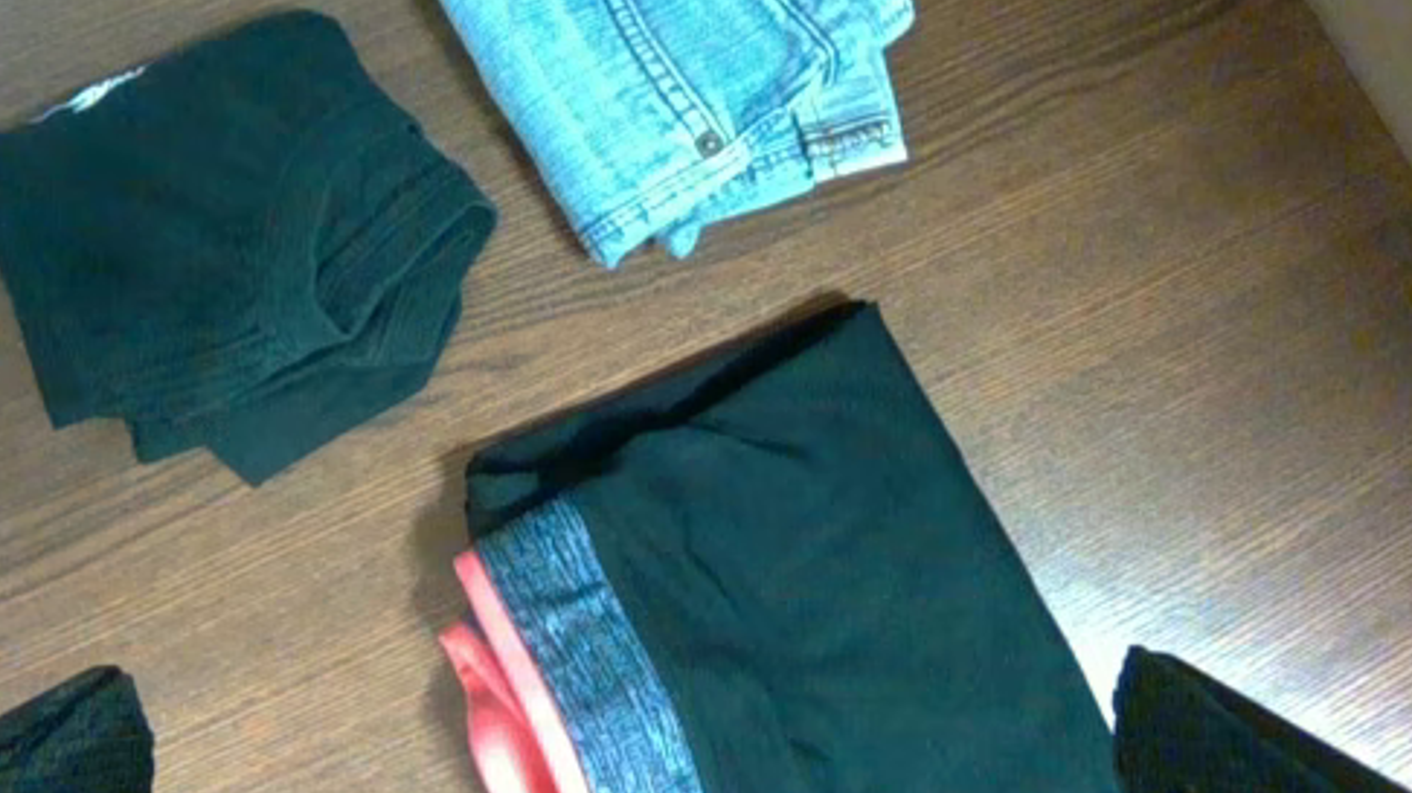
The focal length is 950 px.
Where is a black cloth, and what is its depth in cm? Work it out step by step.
Position in the image: (236, 228)
Endpoints: (30, 351), (448, 161)
Apparent size = √((448 - 30)² + (351 - 161)²) = 459 px
Real size ≈ 16.3 cm
Depth = focal length × real size / apparent size = 950 × 16.3 / 459 = 33.7 cm
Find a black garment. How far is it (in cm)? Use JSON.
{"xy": [812, 564], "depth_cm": 33.7}
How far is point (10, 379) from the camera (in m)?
0.36
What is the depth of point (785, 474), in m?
0.34
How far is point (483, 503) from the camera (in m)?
0.34
